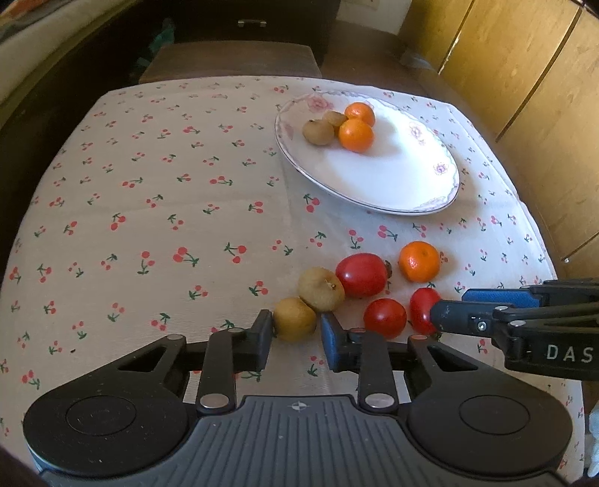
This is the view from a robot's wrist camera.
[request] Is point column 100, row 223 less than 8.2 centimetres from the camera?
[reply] no
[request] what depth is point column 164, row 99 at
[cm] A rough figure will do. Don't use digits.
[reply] twenty-nine centimetres
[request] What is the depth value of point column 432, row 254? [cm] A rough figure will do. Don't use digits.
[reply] twenty centimetres
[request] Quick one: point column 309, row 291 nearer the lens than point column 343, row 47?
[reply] yes
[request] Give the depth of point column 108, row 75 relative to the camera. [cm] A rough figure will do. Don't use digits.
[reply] thirty-five centimetres
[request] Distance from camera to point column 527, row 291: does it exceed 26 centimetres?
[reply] no
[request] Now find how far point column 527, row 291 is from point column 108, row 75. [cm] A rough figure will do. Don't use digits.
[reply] sixty-five centimetres
